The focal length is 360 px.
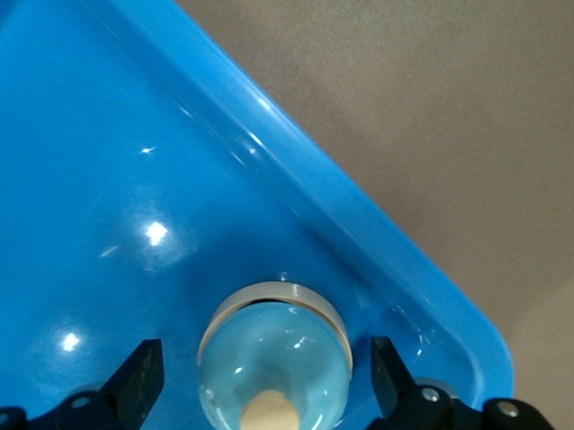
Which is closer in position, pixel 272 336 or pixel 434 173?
pixel 272 336

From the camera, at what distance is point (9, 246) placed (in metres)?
0.151

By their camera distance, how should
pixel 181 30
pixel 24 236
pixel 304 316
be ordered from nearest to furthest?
pixel 181 30 < pixel 304 316 < pixel 24 236

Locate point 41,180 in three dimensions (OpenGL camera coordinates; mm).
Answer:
(-101, 14, -145)

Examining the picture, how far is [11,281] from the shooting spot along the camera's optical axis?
15.4 centimetres

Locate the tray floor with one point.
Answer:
(133,178)

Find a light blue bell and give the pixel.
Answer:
(274, 364)

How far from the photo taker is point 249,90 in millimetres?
109

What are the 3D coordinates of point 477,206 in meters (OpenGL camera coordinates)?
(0.079, 0.003, -0.146)

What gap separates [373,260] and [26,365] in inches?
6.45

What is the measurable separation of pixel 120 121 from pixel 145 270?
6.2cm

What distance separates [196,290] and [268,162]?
7.0cm

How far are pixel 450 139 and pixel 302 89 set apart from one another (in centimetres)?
6.2

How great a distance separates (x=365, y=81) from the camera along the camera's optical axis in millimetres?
138

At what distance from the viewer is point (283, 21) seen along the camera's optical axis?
13.5 centimetres

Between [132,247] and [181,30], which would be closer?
[181,30]

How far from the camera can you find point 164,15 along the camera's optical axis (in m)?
0.106

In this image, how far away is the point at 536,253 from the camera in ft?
0.488

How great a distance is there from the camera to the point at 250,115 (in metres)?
0.111
